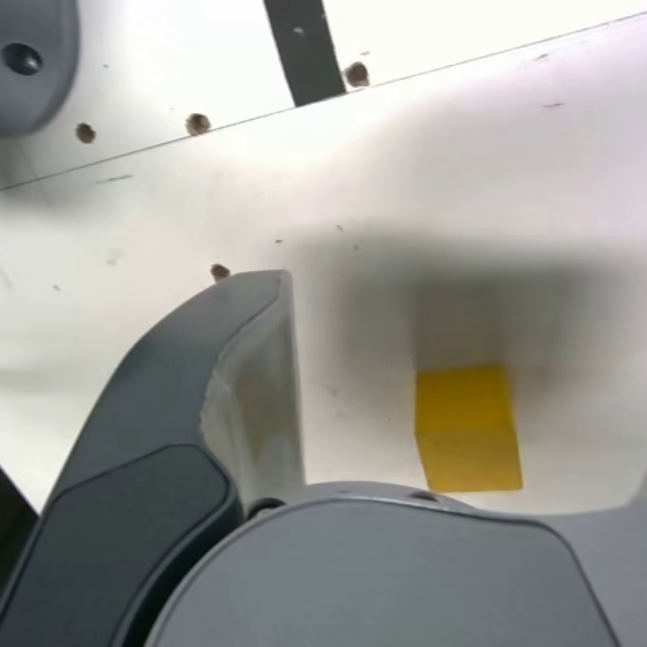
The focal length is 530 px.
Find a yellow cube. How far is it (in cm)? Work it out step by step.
Pixel: (468, 429)
Opposite edges: (460, 368), (472, 492)
Size in pixels = √((472 − 460)² + (492 − 368)²) = 125 px
Physical size ≈ 5.5 cm
Depth = focal length × physical size ÷ size in pixels = 530 × 5.5 ÷ 125 = 23.3 cm
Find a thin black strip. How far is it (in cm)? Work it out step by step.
Pixel: (303, 47)
Opposite edges: (279, 54), (331, 40)
Size in pixels = √((331 − 279)² + (54 − 40)²) = 54 px
Physical size ≈ 1.9 cm
Depth = focal length × physical size ÷ size in pixels = 530 × 1.9 ÷ 54 = 18.6 cm
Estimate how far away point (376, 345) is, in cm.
24.9
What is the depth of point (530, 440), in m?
0.262
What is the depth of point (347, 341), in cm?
25.2
